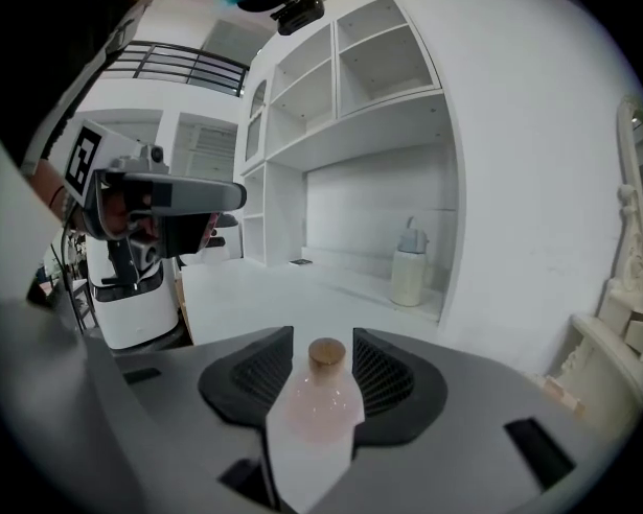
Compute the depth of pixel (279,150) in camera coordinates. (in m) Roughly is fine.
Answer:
0.56
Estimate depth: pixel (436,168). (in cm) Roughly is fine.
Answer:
42
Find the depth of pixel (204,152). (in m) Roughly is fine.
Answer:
2.17
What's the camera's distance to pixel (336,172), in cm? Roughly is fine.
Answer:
70
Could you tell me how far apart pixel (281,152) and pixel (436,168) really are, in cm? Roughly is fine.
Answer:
58
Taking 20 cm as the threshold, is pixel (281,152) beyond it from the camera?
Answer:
Yes
